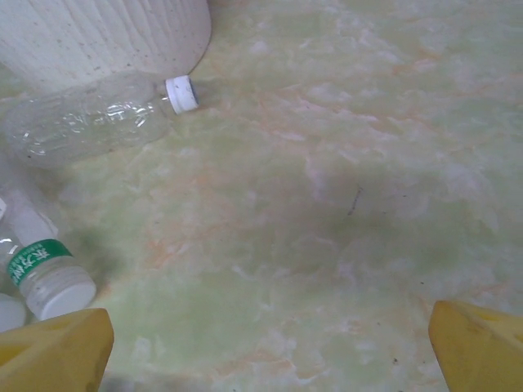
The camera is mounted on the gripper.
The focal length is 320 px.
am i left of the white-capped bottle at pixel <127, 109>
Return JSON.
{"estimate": false}
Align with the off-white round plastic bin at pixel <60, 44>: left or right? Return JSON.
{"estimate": "left"}
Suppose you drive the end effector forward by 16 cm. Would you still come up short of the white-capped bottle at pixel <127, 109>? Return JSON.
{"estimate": true}
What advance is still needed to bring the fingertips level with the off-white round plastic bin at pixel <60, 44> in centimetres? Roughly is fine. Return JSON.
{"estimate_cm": 21}
